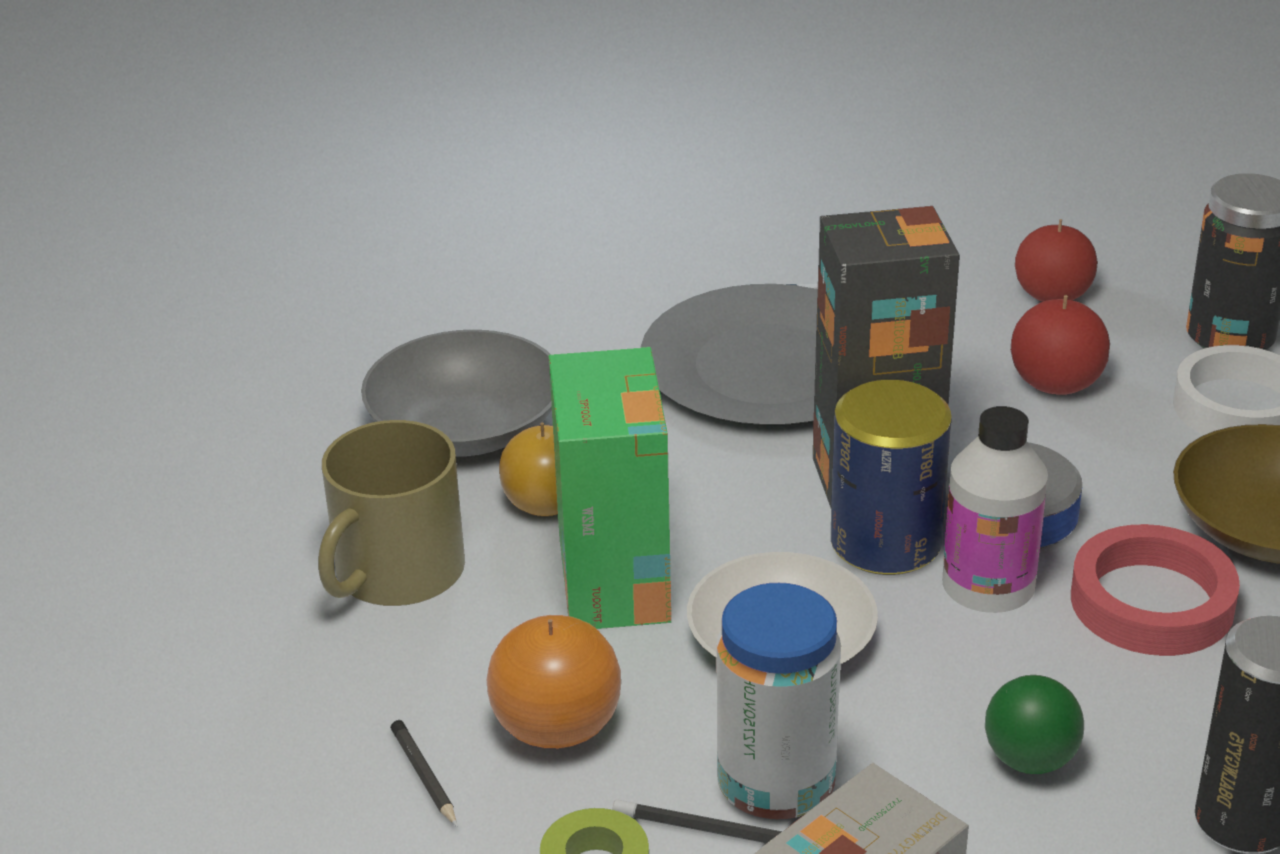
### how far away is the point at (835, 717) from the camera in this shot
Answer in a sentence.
From the lens, the point at (835, 717) is about 113 centimetres away.

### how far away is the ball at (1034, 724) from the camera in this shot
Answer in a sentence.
From the lens, the ball at (1034, 724) is about 115 centimetres away.

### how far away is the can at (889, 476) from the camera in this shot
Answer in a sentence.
From the lens, the can at (889, 476) is about 129 centimetres away.

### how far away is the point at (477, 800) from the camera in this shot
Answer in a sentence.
From the lens, the point at (477, 800) is about 118 centimetres away.

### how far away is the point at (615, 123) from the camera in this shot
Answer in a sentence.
From the lens, the point at (615, 123) is about 188 centimetres away.

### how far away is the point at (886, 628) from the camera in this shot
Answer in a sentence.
From the lens, the point at (886, 628) is about 129 centimetres away.

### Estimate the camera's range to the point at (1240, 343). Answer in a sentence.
The point at (1240, 343) is at a depth of 152 centimetres.

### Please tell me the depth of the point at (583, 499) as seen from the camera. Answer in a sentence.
From where the picture was taken, the point at (583, 499) is about 124 centimetres away.

